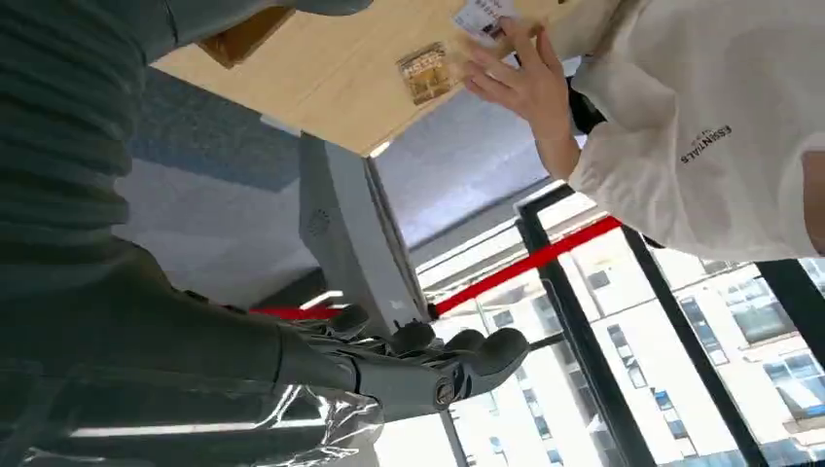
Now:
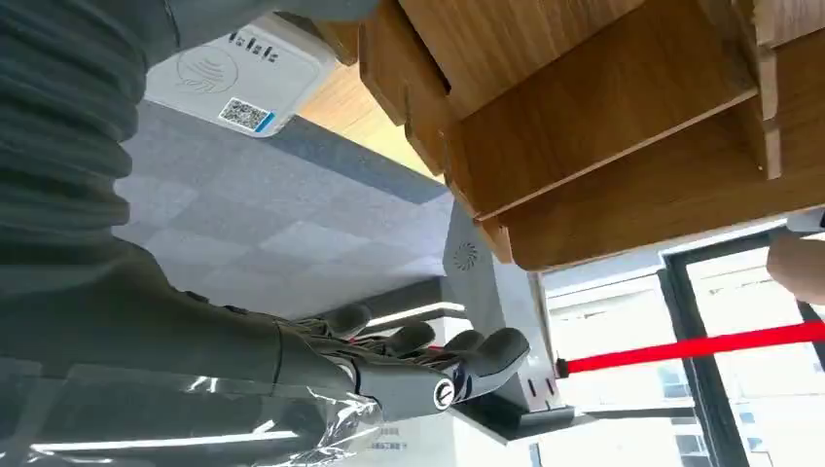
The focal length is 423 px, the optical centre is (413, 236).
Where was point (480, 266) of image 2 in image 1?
[333, 228]
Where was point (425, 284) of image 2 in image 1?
[312, 276]
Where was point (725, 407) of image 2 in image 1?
[585, 324]
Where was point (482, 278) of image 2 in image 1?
[337, 240]
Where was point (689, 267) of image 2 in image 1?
[540, 214]
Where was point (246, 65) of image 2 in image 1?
out of view
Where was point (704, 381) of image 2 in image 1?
[564, 303]
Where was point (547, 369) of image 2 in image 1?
[414, 311]
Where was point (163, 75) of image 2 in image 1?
out of view
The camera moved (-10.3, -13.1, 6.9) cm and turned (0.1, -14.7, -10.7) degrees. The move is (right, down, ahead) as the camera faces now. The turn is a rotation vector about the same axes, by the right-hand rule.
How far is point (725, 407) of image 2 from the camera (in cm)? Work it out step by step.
Same point in image 1: (585, 324)
Lens distortion: small
With the camera's turn undone = (585, 324) rotated by (-0.1, 14.7, 10.7) degrees = (705, 384)
Disparity in y = 384 - 407 = -23 px
Pixels from centre = 384 - 236 = 148 px
Depth = (focal length * move down - pixels from centre * move ahead) / disparity = (423 * (-13.1) - 148 * 6.9) / (-23) = (-5541.3 - 1021.2) / (-23) = -6562.5 / (-23) = 285.3 cm
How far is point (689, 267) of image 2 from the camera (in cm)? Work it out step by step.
Same point in image 1: (540, 214)
Lens distortion: small
With the camera's turn undone = (540, 214) rotated by (-0.1, 14.7, 10.7) degrees = (673, 250)
Disparity in y = 250 - 267 = -17 px
Pixels from centre = 250 - 236 = 14 px
Depth = (focal length * move down - pixels from centre * move ahead) / disparity = (423 * (-13.1) - 14 * 6.9) / (-17) = (-5541.3 - 96.6) / (-17) = -5637.9 / (-17) = 331.6 cm
